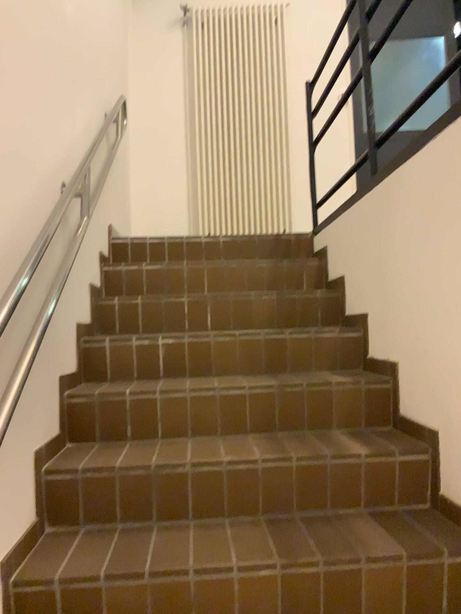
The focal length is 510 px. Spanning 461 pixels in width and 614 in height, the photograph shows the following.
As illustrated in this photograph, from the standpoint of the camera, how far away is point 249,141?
4.16 metres

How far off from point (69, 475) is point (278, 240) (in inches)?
79.0

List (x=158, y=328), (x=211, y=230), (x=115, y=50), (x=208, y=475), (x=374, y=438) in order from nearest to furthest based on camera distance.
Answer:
1. (x=208, y=475)
2. (x=374, y=438)
3. (x=158, y=328)
4. (x=115, y=50)
5. (x=211, y=230)

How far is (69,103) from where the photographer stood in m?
2.04

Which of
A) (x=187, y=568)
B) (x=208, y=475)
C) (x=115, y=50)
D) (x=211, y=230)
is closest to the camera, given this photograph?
(x=187, y=568)

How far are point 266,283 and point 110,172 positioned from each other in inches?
67.7

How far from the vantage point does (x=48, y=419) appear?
162 cm

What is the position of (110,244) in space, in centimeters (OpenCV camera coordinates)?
(-71, -33, 306)

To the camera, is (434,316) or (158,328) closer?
(434,316)

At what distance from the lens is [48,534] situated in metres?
1.45

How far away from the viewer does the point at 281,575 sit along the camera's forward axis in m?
1.24

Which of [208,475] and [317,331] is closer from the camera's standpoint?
[208,475]

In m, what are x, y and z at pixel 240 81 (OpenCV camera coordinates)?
(0.09, -1.80, 4.20)

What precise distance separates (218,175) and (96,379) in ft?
8.28

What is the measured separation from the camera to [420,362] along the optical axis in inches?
63.9

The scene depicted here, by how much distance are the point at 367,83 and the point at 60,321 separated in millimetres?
1892

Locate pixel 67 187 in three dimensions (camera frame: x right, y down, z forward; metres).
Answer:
(-0.62, -0.43, 1.95)

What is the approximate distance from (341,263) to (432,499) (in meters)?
1.19

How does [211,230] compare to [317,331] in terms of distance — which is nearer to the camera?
[317,331]

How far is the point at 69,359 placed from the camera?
6.25 ft

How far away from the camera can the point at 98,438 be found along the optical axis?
1.73 m

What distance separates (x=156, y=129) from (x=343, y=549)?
3685mm

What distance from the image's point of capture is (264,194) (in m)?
4.11
